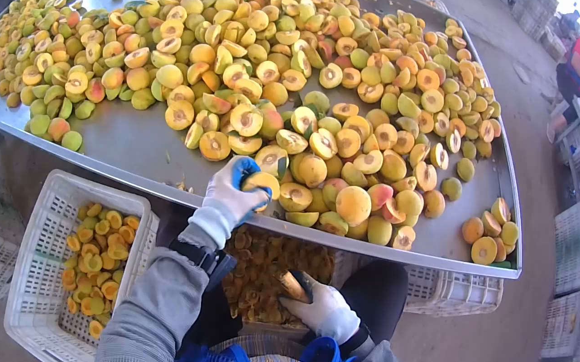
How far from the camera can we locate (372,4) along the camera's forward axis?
92.8 centimetres

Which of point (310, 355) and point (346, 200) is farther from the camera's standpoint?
point (346, 200)

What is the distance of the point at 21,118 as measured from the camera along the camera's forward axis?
48.3cm

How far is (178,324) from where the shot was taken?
295 mm

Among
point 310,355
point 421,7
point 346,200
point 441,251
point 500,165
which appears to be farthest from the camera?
point 421,7

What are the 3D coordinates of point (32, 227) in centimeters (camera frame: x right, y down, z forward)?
(-67.2, 14.3, 49.8)

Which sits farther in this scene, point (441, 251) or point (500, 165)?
point (500, 165)

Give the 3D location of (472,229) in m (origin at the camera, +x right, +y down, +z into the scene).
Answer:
(0.424, 0.117, 0.534)

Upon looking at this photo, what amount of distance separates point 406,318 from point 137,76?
1166mm

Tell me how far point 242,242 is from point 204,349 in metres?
0.374

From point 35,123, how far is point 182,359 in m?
0.591

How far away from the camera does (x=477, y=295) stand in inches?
22.16

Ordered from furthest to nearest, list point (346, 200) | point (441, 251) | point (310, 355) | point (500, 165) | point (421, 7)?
1. point (421, 7)
2. point (500, 165)
3. point (441, 251)
4. point (346, 200)
5. point (310, 355)

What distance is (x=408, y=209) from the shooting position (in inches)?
18.98

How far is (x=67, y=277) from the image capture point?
62.5cm

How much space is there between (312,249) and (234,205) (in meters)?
0.450

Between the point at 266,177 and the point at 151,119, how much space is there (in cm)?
32.9

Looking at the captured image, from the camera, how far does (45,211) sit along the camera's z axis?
0.554 metres

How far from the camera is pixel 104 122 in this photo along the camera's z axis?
1.756ft

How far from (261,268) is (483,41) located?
2590 mm

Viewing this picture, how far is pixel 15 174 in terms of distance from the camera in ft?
2.578

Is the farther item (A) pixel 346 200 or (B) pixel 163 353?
(A) pixel 346 200

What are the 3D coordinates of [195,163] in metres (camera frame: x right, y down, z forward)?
(-0.187, -0.034, 0.530)
